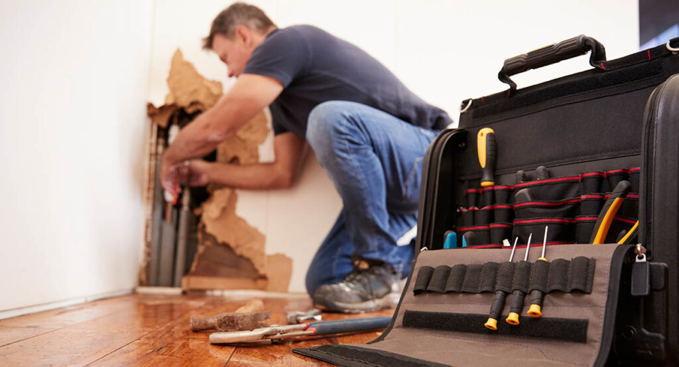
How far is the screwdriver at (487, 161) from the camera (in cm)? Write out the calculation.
Edges: (485, 127), (489, 186)
Actual size parallel to the image plane ≈ 13.6 cm
Size in pixels = √((489 - 485)² + (186 - 127)²) = 59 px
Focal length ≈ 490 px
Distance from the camera = focal length × actual size / size in pixels = 490 × 13.6 / 59 = 112.9 cm
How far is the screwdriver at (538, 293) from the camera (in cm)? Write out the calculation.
Edges: (547, 226), (533, 317)
Actual size parallel to the image plane ≈ 14.7 cm
Size in pixels = √((547 - 533)² + (317 - 226)²) = 92 px
Distance from the camera = focal length × actual size / size in pixels = 490 × 14.7 / 92 = 78.3 cm
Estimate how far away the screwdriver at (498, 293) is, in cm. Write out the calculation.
Edges: (516, 237), (490, 329)
Actual size parallel to the image plane ≈ 16.2 cm
Size in pixels = √((516 - 490)² + (329 - 237)²) = 96 px
Distance from the camera = focal length × actual size / size in pixels = 490 × 16.2 / 96 = 82.7 cm
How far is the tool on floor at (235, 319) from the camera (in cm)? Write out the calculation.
Edges: (191, 330), (269, 312)
Actual size parallel to the image plane ≈ 18.5 cm
Size in pixels = √((269 - 191)² + (330 - 312)²) = 80 px
Distance from the camera = focal length × actual size / size in pixels = 490 × 18.5 / 80 = 113.3 cm
